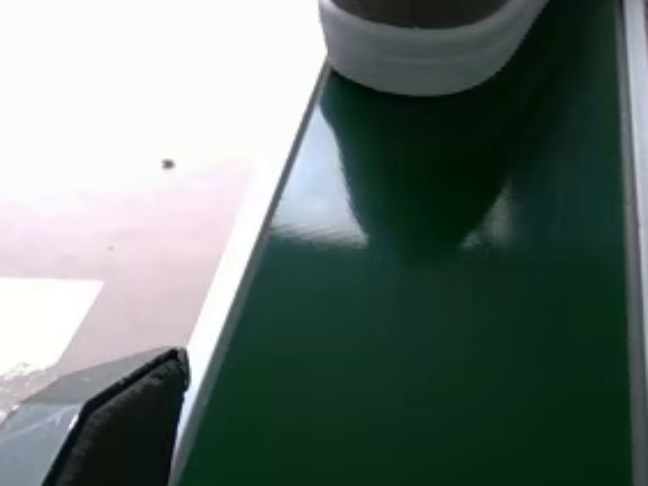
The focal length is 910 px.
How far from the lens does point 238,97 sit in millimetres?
346

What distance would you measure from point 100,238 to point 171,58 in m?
0.10

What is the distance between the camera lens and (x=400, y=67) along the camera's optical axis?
0.22 meters

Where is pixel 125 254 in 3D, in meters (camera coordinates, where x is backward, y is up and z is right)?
(-0.287, -0.004, -0.060)

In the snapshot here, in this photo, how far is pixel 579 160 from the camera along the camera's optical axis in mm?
199

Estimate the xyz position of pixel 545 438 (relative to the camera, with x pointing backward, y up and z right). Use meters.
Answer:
(-0.144, -0.032, 0.036)

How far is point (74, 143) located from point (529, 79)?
0.568 ft

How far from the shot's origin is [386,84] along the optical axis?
0.22 metres

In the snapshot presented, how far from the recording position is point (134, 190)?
0.31 metres

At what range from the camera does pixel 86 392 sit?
0.269ft

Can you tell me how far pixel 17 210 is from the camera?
0.31 metres

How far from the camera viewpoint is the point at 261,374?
0.16 m

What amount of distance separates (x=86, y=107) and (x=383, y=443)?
0.779 ft

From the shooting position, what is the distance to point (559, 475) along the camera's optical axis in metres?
0.14

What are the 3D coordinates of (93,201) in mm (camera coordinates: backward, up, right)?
(-307, 13, -74)

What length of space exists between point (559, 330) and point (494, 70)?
0.09 metres
